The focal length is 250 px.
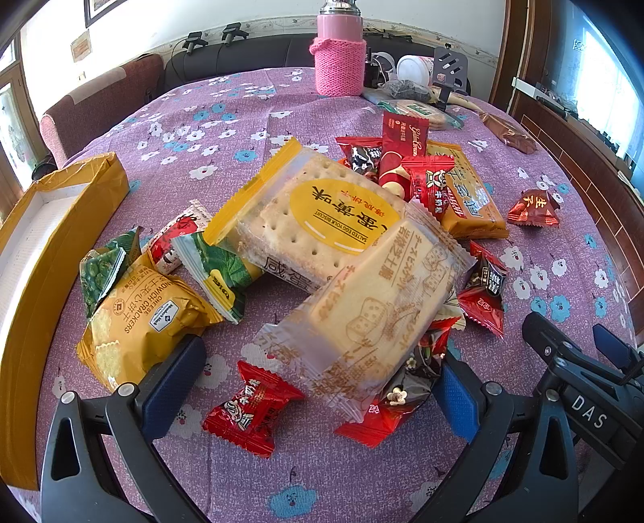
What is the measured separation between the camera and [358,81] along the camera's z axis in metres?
0.304

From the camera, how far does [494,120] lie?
10.51 inches

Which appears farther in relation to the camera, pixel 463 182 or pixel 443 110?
pixel 443 110

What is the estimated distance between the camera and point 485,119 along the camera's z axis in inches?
11.38

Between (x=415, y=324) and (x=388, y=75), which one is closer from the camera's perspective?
(x=415, y=324)

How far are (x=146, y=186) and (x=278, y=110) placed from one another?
0.189 meters

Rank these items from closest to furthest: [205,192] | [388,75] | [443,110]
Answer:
[205,192] → [443,110] → [388,75]

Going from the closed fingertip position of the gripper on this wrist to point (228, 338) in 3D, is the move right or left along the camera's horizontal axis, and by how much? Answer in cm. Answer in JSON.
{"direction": "left", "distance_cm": 4.0}

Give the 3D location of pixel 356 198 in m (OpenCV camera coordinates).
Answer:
(0.022, -0.032, 0.116)

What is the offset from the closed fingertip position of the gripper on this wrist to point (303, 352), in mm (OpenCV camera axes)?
(-2, -7, -57)

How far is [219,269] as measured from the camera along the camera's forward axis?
0.113m

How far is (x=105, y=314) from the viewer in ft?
0.283

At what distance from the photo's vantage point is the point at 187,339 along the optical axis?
97 mm

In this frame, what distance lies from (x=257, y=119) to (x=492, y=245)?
0.273 m

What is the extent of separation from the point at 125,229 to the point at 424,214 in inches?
8.40

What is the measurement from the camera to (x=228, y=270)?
0.112 meters

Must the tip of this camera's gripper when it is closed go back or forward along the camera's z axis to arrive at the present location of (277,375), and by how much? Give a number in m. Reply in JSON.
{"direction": "back", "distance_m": 0.026}

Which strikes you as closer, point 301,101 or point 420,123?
point 420,123

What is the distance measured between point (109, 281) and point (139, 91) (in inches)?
67.55

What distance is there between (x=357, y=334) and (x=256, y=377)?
47 mm

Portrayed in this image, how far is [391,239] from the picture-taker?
0.096m

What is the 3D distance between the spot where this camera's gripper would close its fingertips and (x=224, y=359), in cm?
4.8

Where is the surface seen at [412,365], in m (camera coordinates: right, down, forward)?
(0.038, 0.037, 0.080)

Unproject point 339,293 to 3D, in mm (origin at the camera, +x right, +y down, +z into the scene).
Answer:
(10, 10, 80)

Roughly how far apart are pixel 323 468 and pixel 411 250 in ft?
0.328

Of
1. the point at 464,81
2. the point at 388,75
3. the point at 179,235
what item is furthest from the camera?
the point at 388,75

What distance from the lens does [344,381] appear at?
7.1cm
